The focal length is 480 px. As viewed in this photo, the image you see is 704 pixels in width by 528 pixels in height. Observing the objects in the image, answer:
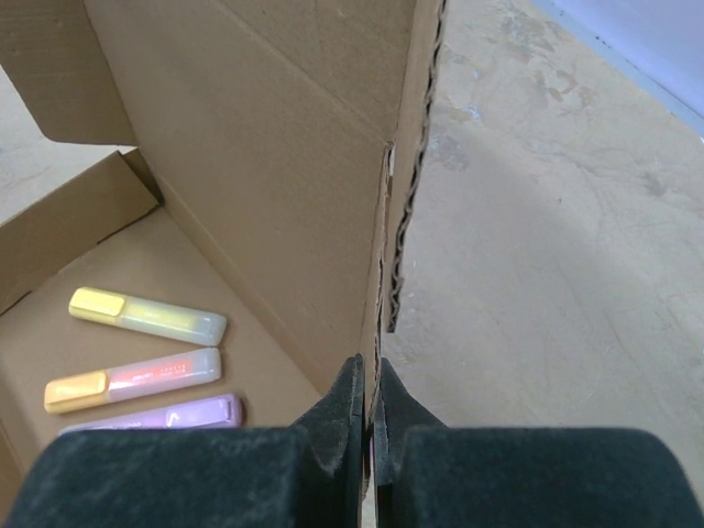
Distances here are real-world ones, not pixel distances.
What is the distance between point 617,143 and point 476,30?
18.0cm

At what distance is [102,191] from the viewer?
36.1 centimetres

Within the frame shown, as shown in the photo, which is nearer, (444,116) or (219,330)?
(219,330)

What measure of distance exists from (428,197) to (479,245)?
0.058m

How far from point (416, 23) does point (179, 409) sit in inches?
11.47

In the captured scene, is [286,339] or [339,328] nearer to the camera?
[339,328]

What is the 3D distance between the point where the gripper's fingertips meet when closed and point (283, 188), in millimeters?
68

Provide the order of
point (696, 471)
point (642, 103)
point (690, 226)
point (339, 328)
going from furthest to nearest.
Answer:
point (642, 103) → point (690, 226) → point (696, 471) → point (339, 328)

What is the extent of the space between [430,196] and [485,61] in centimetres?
16.3

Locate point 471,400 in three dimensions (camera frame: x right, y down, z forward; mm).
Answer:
(79, 91, 312)

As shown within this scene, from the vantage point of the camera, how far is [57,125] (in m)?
0.300

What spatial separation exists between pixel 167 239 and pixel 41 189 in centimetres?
13.8

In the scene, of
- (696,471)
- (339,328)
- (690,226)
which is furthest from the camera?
(690,226)

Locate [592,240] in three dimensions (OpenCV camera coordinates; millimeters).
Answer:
(183, -18, 354)

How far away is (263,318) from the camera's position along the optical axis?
33.1 cm

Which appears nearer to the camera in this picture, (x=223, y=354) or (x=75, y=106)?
(x=75, y=106)

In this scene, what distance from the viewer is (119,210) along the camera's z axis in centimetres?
38.0

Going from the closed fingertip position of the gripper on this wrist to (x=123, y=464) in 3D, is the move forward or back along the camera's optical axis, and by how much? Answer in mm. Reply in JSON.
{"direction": "back", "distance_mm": 114}

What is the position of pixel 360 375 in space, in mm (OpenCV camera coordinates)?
(2, 28, 121)

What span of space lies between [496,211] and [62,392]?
337 mm

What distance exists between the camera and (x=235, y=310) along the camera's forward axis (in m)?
0.355

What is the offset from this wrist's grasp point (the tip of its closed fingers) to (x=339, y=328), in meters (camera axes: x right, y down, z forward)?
(-0.011, -0.001, 0.056)

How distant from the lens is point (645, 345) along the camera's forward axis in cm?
31.5

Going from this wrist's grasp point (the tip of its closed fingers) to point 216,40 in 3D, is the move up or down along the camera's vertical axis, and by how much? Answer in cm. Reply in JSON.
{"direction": "up", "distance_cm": 10.1}

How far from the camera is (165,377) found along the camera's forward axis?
32.4 centimetres

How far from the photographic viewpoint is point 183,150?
0.255 m

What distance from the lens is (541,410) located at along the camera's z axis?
0.304 metres
